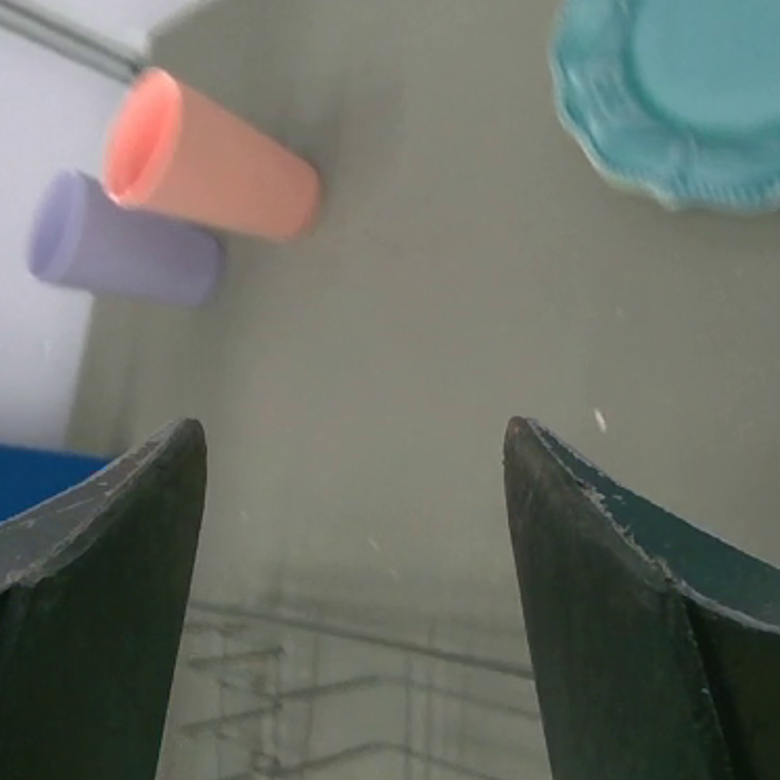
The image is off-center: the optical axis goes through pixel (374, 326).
What would the coordinates of the salmon-pink cup be in the camera's reference frame (x right, y down, z forward), in cm?
-11.7, -10.2, 49.5
